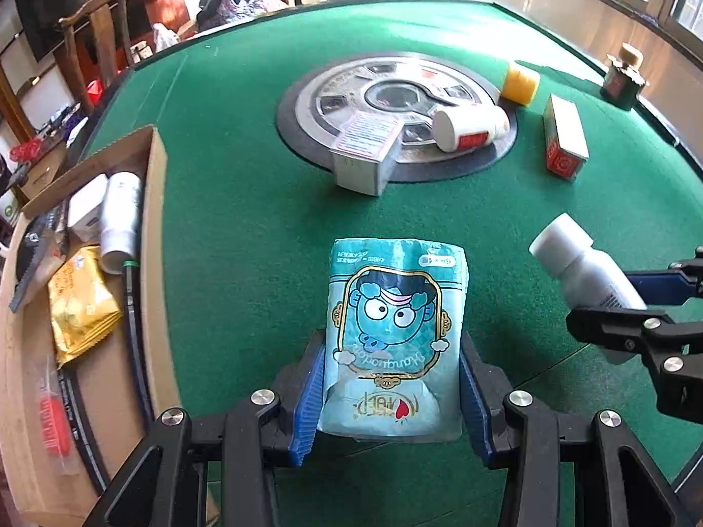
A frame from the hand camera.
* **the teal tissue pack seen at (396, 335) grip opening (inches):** 2
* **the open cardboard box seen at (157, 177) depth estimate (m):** 0.19
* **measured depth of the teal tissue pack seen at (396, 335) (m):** 0.11
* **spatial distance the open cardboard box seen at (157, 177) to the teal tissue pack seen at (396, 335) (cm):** 23
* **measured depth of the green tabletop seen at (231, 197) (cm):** 21
